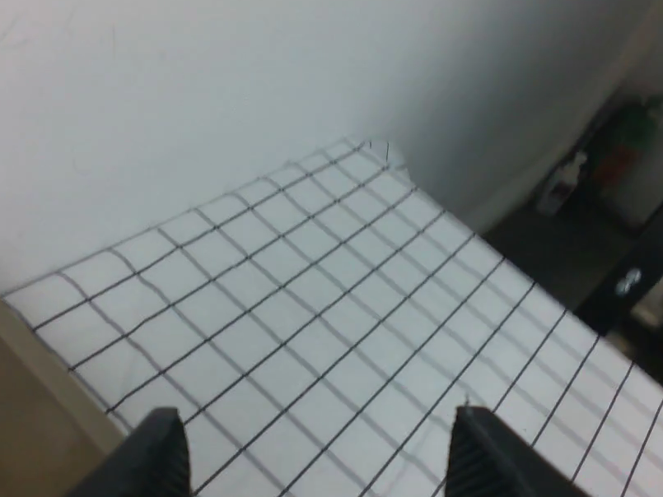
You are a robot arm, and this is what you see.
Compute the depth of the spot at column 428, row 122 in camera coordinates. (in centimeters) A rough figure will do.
98
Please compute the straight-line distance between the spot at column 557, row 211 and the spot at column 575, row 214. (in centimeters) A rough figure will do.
6
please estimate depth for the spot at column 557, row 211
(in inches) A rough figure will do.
85
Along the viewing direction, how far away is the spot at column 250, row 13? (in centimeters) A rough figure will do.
53
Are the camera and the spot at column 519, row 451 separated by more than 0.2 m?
Nope.
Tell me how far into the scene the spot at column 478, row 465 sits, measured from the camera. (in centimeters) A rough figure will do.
10
